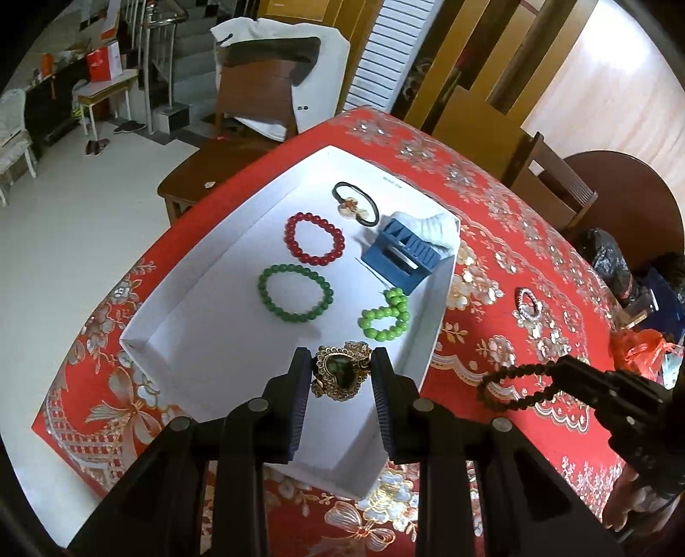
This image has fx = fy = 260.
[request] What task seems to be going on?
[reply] sorting jewelry into a box
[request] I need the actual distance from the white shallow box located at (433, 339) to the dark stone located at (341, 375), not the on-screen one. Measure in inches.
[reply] 4.9 inches.
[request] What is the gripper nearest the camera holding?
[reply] an ornate ring with a dark stone
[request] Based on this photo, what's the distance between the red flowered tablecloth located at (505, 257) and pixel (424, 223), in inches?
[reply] 8.3 inches.
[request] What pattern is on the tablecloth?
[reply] flowers and ribbon bows
